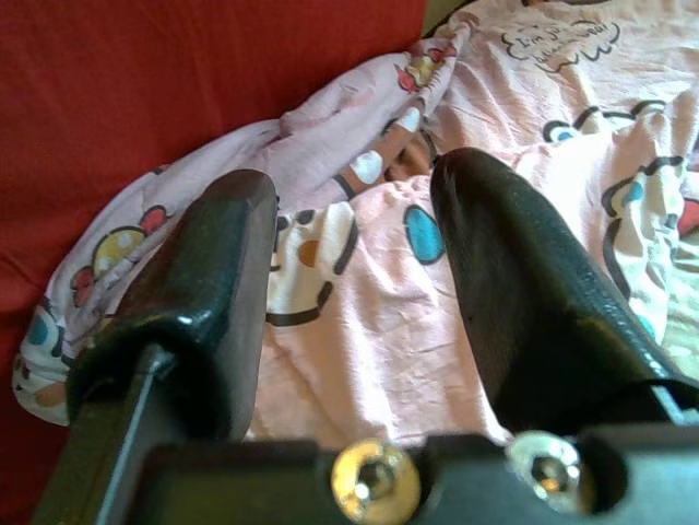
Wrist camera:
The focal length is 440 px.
What's the distance to pixel [40, 244] from the camera position in cm?
42.6
quick check: pixel [221, 236] or pixel [363, 213] closer to cam?
pixel [221, 236]
Let me know the depth of pixel [16, 84]. I need it in cm.
30.3
So how far away from us is pixel [113, 95] in this picture in cm?
37.3
What is the distance between pixel [60, 101] and pixel [113, 95], measured point to point in cm?
4.5
